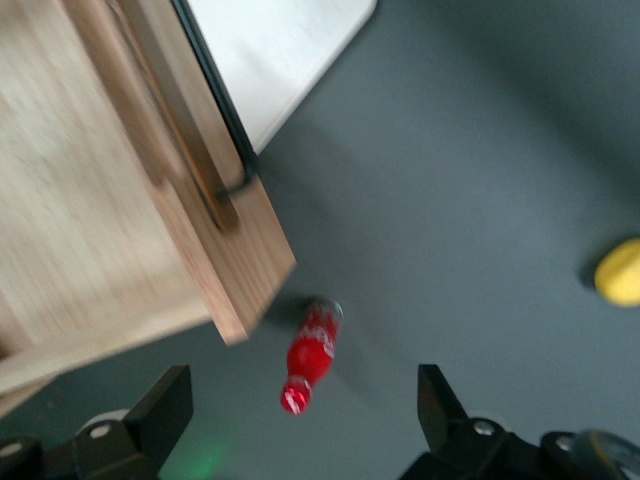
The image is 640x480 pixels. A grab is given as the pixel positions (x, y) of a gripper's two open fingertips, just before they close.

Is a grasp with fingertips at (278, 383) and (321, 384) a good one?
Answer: Yes

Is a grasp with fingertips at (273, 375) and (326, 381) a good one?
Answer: Yes

